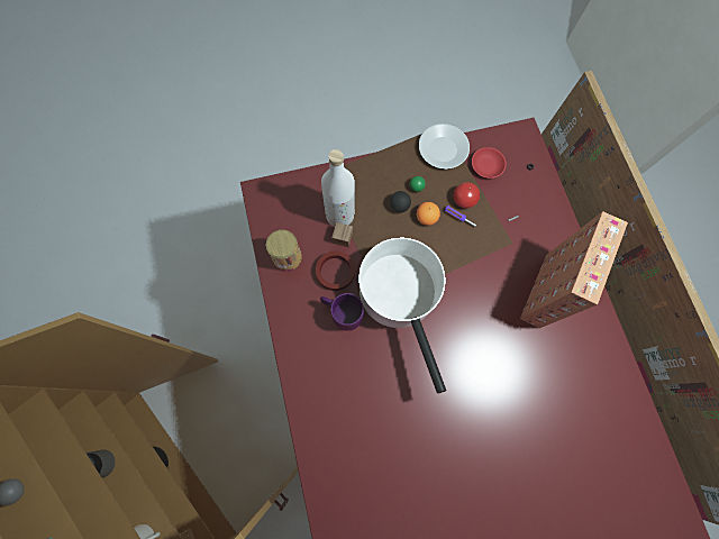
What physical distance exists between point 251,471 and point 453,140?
1522mm

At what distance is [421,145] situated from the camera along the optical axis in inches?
49.86

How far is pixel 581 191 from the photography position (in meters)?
1.32

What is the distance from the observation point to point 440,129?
128.5 centimetres

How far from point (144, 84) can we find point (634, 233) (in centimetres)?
240.0

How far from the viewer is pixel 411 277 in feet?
3.85

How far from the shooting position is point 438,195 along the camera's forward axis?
4.078ft

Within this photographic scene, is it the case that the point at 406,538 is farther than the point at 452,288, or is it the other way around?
the point at 452,288

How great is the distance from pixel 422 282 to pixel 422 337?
0.20 meters

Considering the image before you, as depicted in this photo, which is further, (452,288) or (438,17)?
(438,17)

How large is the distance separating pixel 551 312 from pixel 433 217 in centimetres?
36.5

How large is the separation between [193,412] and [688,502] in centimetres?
172.5

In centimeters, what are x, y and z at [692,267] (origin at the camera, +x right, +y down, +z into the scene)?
(158.5, -0.8, 217.6)

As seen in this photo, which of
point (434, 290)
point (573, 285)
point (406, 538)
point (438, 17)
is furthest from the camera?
point (438, 17)

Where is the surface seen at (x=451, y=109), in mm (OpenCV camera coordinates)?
(482, -842, 2406)

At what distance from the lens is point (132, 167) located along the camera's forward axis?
7.491 ft

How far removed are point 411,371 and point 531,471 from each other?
1.151 feet

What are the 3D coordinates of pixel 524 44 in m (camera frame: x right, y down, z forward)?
(0.911, -1.247, 2.532)

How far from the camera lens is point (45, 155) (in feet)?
7.53

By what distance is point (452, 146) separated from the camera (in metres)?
1.28

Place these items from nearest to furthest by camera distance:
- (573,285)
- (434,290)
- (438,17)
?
1. (573,285)
2. (434,290)
3. (438,17)

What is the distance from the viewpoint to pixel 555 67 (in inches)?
98.04
